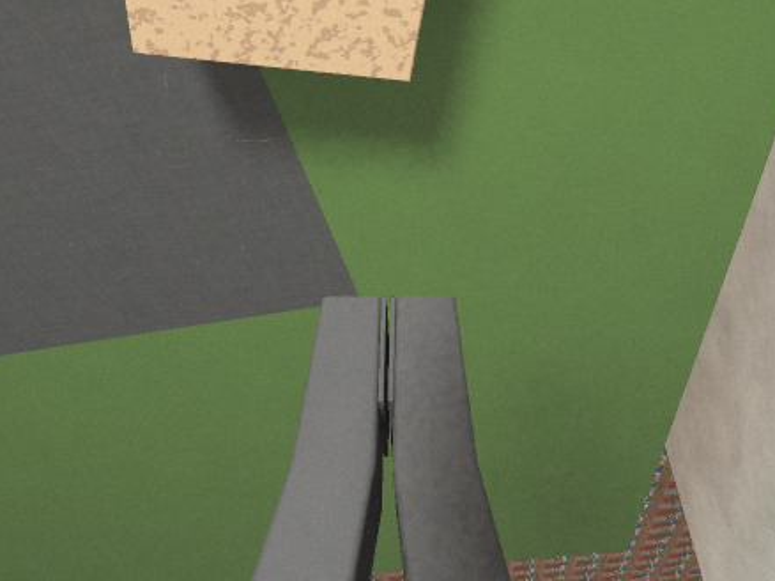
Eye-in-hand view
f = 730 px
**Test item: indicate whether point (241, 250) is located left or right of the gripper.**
Left.

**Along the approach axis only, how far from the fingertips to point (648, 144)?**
9.0 inches.

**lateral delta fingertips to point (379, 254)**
0.8 inches left.

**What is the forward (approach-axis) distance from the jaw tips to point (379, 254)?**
8.7 inches.

